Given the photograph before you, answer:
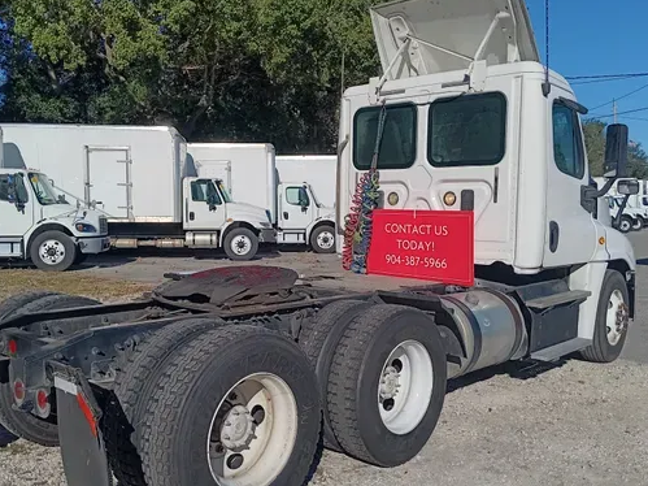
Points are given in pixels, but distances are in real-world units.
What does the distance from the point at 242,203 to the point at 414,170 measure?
14947 mm

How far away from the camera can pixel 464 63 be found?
6925 mm

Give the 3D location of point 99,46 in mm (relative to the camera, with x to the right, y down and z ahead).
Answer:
(-7099, -6213, 23551)

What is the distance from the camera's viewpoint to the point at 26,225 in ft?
54.4

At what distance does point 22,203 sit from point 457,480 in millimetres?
14328

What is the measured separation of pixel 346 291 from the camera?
519cm

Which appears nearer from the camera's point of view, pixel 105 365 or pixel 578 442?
pixel 105 365

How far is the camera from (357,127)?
709 centimetres

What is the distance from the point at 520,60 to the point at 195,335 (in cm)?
420

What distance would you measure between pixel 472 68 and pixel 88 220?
12.7 m

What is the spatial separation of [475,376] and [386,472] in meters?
2.66

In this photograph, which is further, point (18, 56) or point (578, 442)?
point (18, 56)

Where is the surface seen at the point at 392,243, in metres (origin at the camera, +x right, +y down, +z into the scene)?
(0.60, 0.01, 6.49)

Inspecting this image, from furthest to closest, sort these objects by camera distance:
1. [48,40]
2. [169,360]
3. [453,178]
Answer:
[48,40], [453,178], [169,360]

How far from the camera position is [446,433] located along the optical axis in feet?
17.5

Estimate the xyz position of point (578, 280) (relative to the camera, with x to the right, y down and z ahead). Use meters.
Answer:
(2.44, 0.36, 7.20)

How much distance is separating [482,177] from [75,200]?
14978mm

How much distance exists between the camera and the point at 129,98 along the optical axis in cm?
2358

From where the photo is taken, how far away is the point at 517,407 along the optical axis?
6.03 m

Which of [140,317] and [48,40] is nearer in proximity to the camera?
[140,317]

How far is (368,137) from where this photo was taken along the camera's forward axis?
7020 mm

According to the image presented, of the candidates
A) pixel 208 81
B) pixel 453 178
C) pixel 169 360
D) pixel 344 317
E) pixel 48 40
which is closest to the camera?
pixel 169 360

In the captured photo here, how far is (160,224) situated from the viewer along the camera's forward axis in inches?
795
